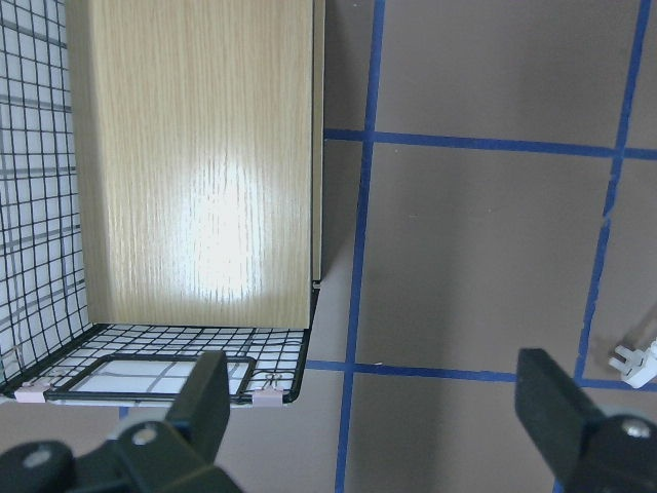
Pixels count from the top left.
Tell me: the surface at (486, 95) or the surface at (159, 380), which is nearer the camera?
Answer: Closer: the surface at (159, 380)
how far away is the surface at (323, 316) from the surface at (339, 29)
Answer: Around 27.8 centimeters.
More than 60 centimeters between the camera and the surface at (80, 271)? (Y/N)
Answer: N
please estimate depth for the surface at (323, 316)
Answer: About 48.2 centimeters.
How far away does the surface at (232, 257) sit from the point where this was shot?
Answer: Depth: 41.3 centimeters.
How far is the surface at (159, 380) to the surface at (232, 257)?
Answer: They're about 11.6 centimeters apart.
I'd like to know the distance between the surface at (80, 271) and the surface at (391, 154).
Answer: It's about 31.5 centimeters.
